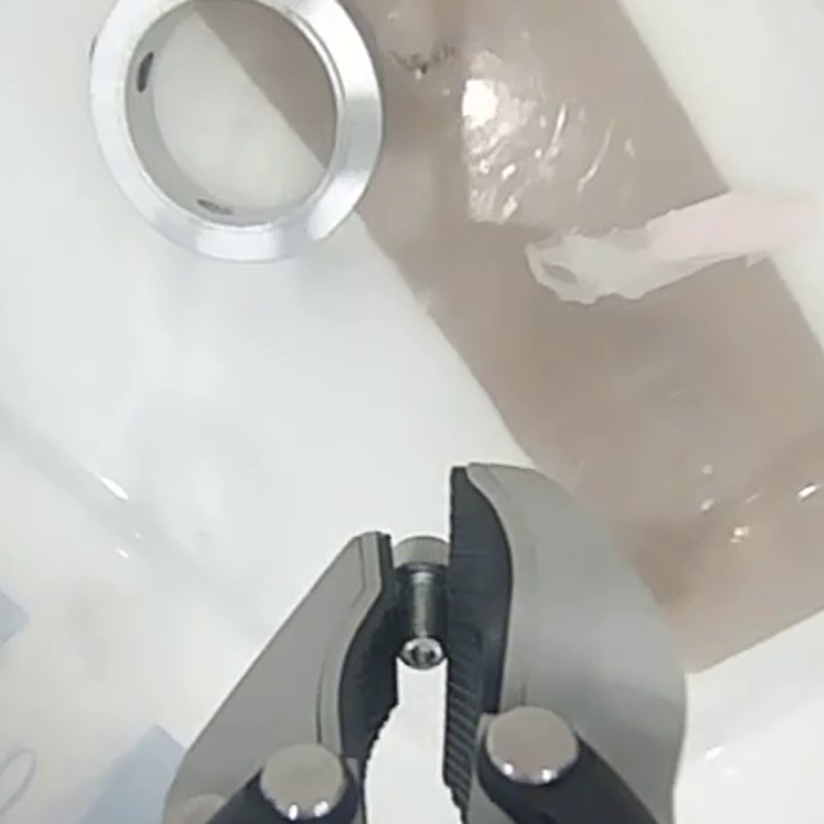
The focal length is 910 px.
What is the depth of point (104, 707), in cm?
23.6
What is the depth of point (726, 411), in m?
0.19
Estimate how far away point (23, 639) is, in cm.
22.5
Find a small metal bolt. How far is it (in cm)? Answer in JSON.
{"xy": [414, 617], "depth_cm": 12.5}
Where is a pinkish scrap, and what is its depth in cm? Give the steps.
Location: (671, 239)
Opposite edges: (540, 281), (808, 215)
Apparent span = sqrt((808 - 540)^2 + (281 - 215)^2) = 276 px
True span: about 5.0 cm
Depth = focal length * true span / apparent span = 910 * 5.0 / 276 = 16.5 cm
